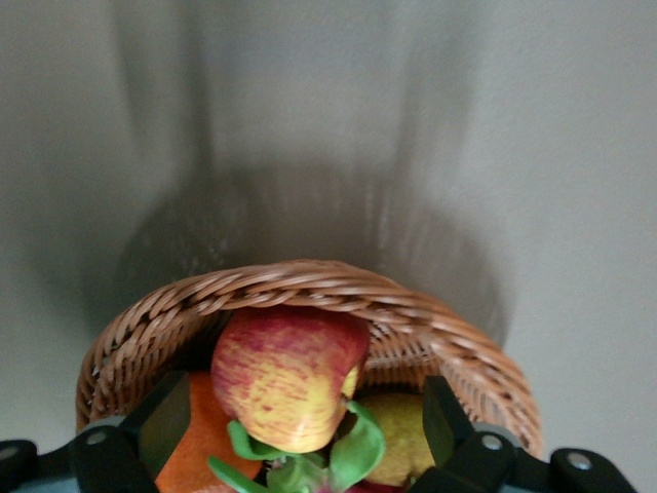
Depth-wise, of pixel (572, 422) and the apple at (288, 376), the nearer is the apple at (288, 376).
Along the camera's viewing axis, pixel (103, 402) is 19.4 centimeters out.
Comparing pixel (513, 348) with pixel (133, 162), the nearer to the camera is pixel (133, 162).
